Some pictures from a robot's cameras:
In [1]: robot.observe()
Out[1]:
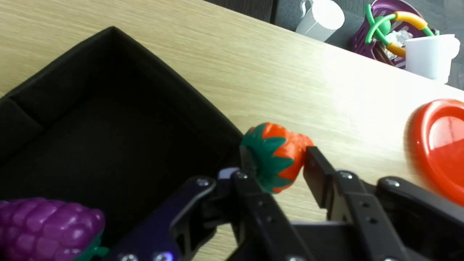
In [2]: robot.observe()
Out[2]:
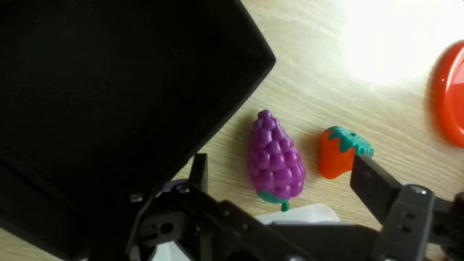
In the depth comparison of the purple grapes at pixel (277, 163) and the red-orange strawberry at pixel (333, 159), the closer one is the purple grapes.
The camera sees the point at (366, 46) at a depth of twenty-seven centimetres.
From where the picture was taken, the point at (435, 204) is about eleven centimetres away.
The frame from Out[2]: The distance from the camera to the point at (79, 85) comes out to eighteen centimetres.
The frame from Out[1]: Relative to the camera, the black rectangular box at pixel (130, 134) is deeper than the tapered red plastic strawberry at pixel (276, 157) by seven centimetres.
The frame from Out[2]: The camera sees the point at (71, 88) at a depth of eighteen centimetres.
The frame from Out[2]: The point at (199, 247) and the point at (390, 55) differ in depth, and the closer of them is the point at (199, 247).
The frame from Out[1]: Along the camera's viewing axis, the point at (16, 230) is sixteen centimetres out.
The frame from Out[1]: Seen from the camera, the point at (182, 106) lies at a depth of twenty-two centimetres.
